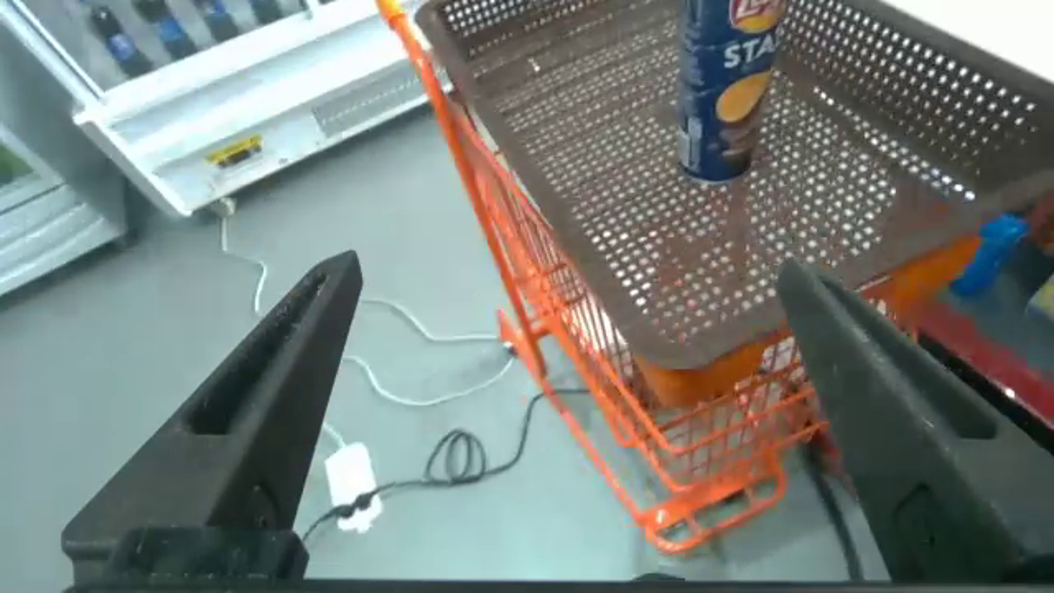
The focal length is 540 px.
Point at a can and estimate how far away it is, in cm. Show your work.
Pixel: (727, 86)
Endpoints: (678, 88), (764, 92)
Size in the image = sqrt((764 - 678)^2 + (92 - 88)^2) = 86 px
True size: about 6.0 cm
Depth = focal length * true size / size in the image = 540 * 6.0 / 86 = 37.7 cm
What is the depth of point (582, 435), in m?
1.090
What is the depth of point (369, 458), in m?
1.155
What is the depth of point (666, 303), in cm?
42.2
